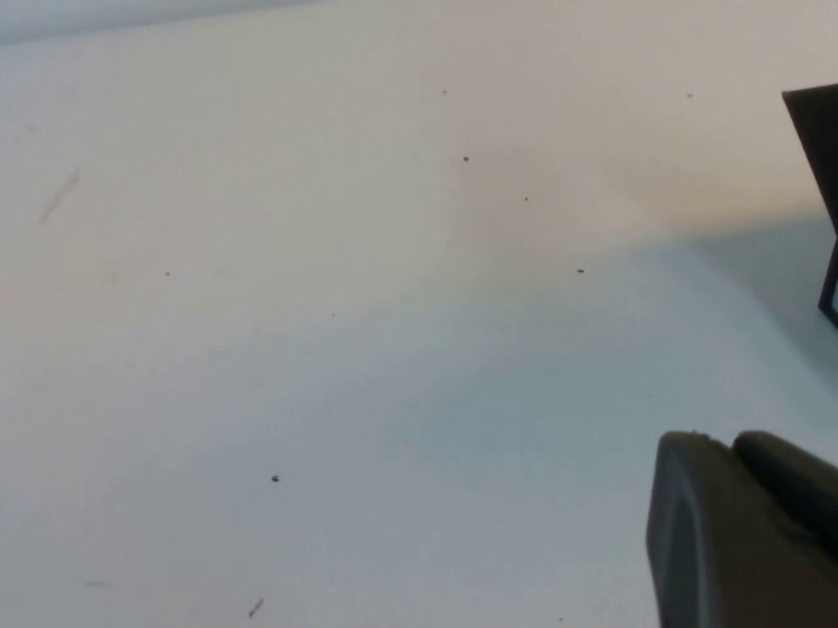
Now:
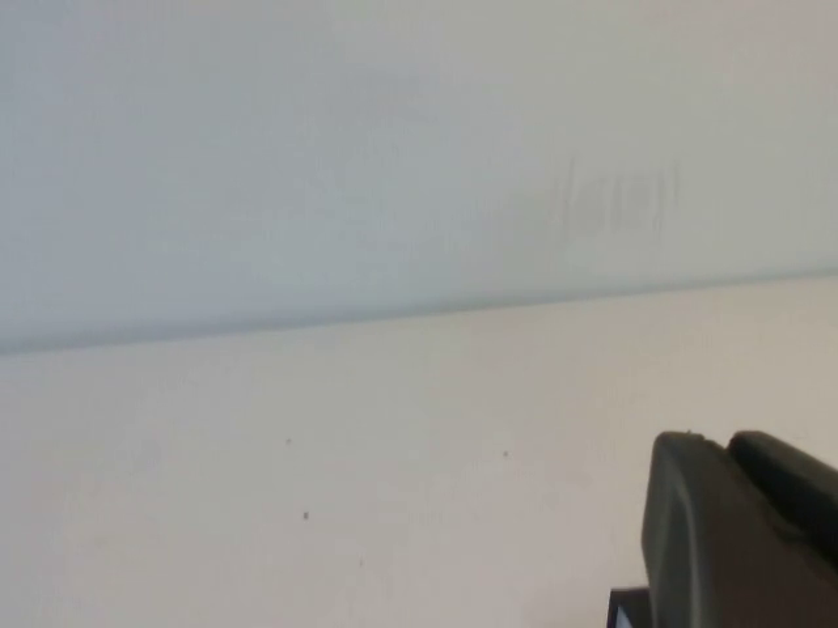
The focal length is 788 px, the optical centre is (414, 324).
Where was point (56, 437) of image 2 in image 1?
[197, 67]
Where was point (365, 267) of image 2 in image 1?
out of view
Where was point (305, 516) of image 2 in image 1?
[453, 130]
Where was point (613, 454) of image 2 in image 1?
[812, 61]
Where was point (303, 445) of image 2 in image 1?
[448, 67]
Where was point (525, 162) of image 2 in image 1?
out of view
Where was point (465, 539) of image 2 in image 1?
[629, 146]
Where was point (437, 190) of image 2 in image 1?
out of view
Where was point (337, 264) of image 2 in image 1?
out of view
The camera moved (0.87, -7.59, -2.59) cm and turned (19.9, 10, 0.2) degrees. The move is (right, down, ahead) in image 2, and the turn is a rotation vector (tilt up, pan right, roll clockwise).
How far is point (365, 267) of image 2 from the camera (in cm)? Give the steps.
Same point in image 1: out of view, so can't triangulate
Depth by eye ≈ 79.5 cm
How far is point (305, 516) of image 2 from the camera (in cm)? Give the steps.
Same point in image 1: (453, 130)
Lens distortion: small
With the camera's turn undone = (453, 130) rotated by (-19.9, -10, -0.2) degrees = (314, 408)
Disparity in y = 408 − 516 = -108 px
Pixels from centre = 408 − 324 = 84 px
Depth = (focal length × move down − pixels from centre × move ahead) ÷ disparity = (788 × (-7.59) − 84 × (-2.59)) ÷ (-108) = (-5980.92 − (-217.56)) ÷ (-108) = -5763.36 ÷ (-108) = 53.4 cm
